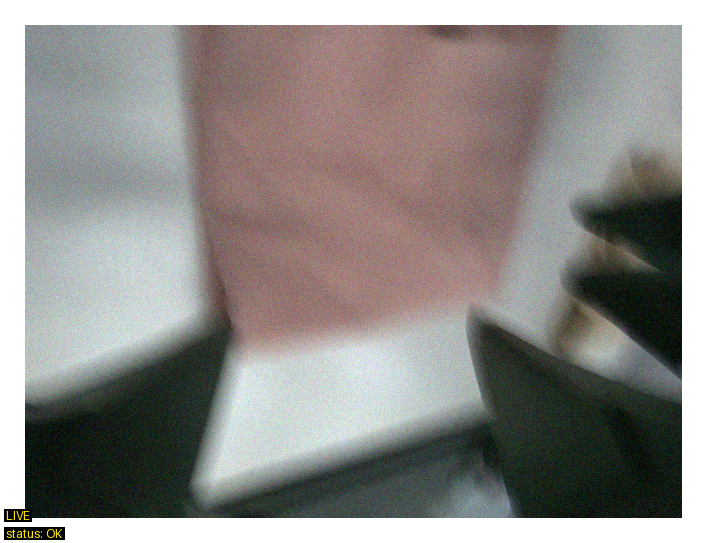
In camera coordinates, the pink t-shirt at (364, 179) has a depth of 0.24 m.
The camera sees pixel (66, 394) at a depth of 0.08 m.
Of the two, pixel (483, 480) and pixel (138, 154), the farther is pixel (483, 480).
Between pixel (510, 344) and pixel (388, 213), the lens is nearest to pixel (510, 344).
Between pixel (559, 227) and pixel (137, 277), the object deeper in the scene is pixel (559, 227).
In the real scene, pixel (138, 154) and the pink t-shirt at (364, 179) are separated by 0.12 m, point to point.
